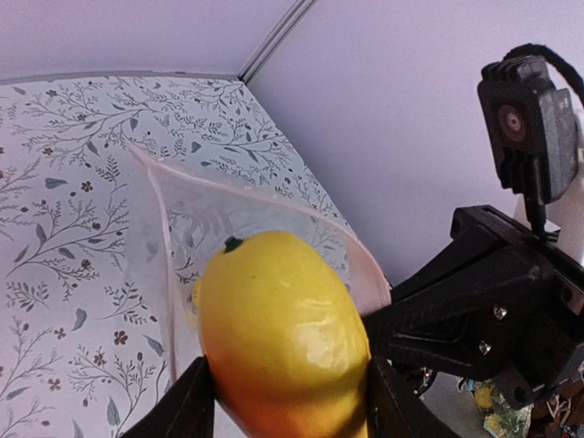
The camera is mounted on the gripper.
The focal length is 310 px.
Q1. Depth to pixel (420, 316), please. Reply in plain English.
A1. About 11.0 centimetres.

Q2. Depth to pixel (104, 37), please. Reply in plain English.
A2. Its depth is about 42.4 centimetres.

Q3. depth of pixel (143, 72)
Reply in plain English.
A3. I'd estimate 53.9 centimetres.

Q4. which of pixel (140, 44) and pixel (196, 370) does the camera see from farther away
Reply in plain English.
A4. I think pixel (140, 44).

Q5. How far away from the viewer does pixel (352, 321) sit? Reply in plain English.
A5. Depth: 8.5 centimetres.

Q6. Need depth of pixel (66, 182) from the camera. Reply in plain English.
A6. Maybe 33.3 centimetres.

